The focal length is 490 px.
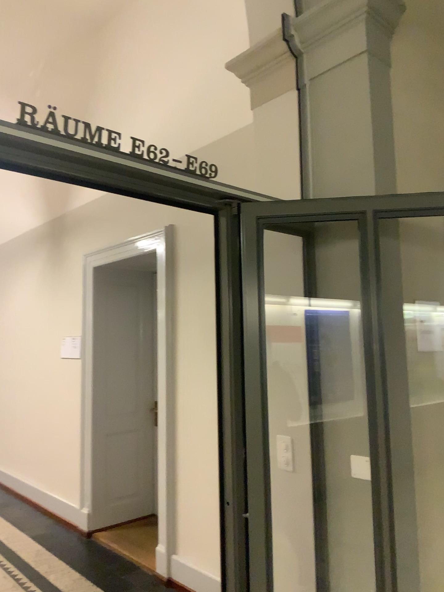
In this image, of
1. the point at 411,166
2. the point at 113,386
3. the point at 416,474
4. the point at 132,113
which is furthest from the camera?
the point at 113,386

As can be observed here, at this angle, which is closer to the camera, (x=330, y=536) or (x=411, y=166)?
(x=330, y=536)

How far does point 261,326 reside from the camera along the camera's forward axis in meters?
1.57

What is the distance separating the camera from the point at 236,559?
1586 mm

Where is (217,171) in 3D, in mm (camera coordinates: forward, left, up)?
(3217, 24, 775)

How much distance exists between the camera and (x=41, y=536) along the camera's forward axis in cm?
419

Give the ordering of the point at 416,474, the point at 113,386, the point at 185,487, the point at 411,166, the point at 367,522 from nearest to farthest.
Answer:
the point at 367,522 → the point at 416,474 → the point at 411,166 → the point at 185,487 → the point at 113,386

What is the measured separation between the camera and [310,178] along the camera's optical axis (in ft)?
6.95

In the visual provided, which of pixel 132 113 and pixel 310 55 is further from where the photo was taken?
pixel 132 113

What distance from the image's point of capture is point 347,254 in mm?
1996

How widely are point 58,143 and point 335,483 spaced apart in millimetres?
1562

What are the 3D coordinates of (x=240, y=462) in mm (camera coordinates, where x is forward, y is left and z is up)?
(1582, -63, -557)

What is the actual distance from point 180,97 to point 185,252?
3.86ft

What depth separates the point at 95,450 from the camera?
4348 mm

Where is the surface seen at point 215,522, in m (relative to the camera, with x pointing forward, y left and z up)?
(3.12, 0.04, -1.48)

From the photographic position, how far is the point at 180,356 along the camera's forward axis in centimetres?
345

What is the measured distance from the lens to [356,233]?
192 cm

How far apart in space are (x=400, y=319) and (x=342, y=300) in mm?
230

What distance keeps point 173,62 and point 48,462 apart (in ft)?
12.5

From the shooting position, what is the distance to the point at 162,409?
346 centimetres

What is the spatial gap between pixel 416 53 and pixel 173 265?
204 cm

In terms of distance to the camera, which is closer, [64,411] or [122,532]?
[122,532]

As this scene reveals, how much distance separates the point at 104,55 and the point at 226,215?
3633 mm
